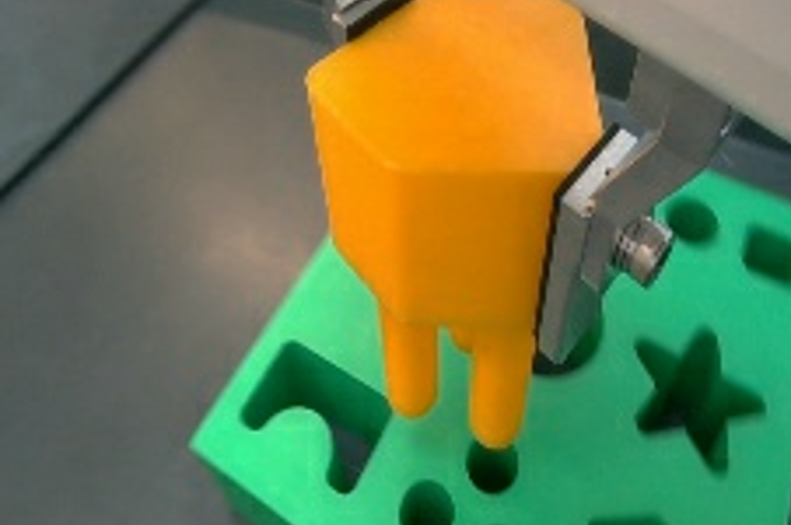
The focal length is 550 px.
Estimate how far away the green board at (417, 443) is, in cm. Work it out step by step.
Physical span: about 24.2 cm
Edges: (213, 411), (790, 503)
Apparent span = sqrt((790 - 213)^2 + (503 - 411)^2) = 584 px
Distance = focal length * physical span / apparent span = 550 * 24.2 / 584 = 22.8 cm
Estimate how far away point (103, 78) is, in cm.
44.5
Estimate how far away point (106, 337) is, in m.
0.330
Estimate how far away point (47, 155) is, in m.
0.412
